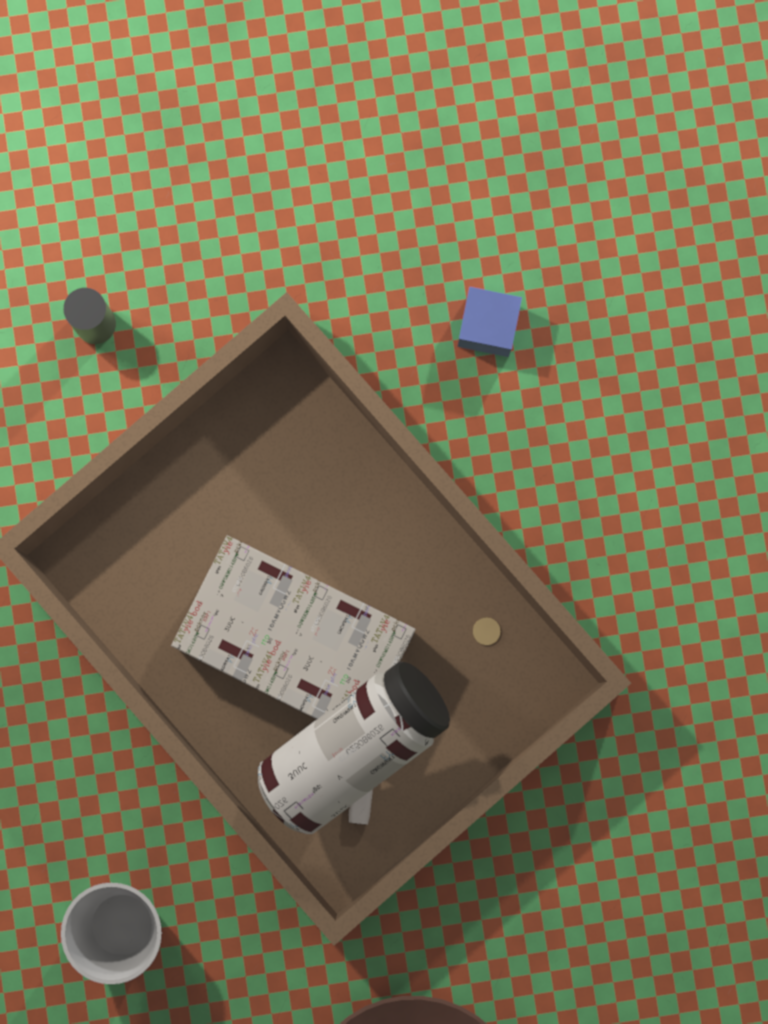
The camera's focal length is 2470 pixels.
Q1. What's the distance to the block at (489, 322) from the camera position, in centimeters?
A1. 194

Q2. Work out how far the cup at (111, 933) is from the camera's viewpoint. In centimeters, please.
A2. 193

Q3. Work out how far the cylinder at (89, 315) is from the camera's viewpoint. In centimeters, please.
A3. 190

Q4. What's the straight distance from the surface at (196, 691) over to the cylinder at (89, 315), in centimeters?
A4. 31

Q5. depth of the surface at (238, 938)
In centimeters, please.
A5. 194

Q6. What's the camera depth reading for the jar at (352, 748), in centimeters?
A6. 181

